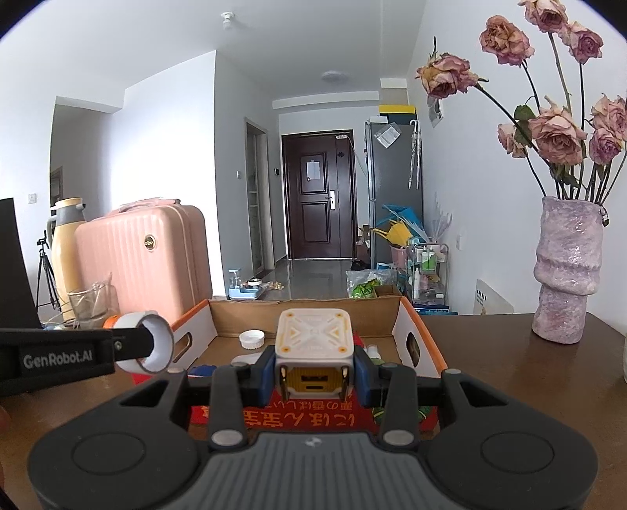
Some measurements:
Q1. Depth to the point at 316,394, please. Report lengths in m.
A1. 0.127 meters

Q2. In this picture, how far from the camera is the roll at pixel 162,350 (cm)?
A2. 18.5 centimeters

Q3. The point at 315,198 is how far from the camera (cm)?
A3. 460.4 centimeters

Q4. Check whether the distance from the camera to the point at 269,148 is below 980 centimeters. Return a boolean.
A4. True

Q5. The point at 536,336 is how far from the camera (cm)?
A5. 40.4 centimeters

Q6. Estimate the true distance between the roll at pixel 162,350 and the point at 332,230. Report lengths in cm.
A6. 461.6 centimeters

